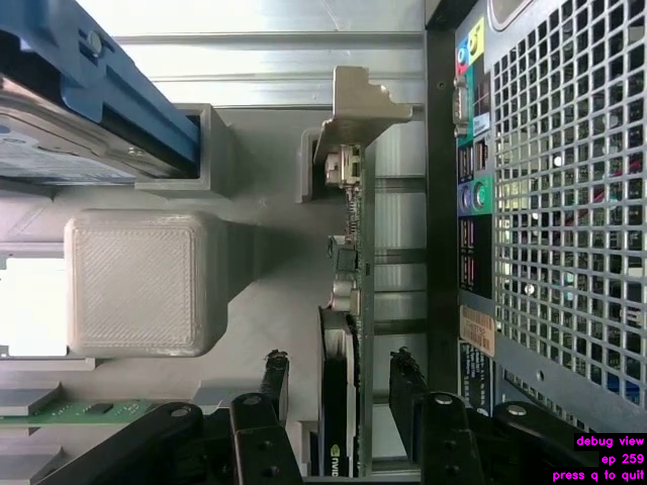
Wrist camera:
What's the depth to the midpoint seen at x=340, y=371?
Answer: 14.1 centimetres
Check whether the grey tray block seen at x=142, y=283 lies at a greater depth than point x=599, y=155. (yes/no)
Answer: no
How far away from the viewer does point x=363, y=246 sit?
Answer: 14.4 centimetres
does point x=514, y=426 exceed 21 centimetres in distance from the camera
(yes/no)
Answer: no
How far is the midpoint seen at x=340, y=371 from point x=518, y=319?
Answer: 7.0 centimetres
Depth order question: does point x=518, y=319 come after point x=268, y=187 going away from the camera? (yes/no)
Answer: no
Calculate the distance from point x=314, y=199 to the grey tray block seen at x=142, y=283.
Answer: 14.1 centimetres
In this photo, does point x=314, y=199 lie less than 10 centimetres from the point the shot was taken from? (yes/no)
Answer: no
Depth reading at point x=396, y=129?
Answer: 21.9 centimetres
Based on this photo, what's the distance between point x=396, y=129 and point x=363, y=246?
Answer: 10.2 centimetres
